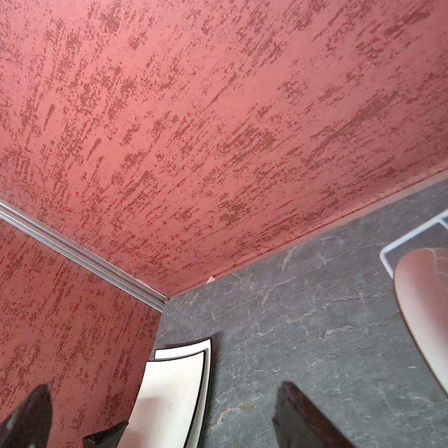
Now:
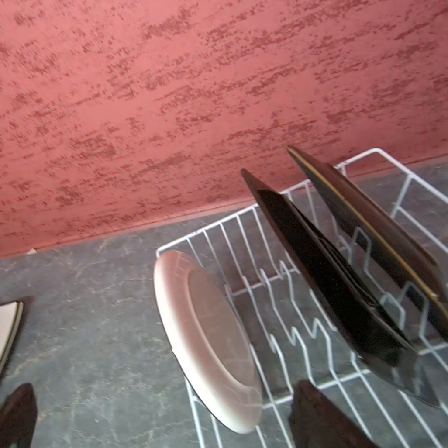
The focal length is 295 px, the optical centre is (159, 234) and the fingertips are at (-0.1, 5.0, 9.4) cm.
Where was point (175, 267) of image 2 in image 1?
[435, 273]
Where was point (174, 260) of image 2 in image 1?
[428, 261]
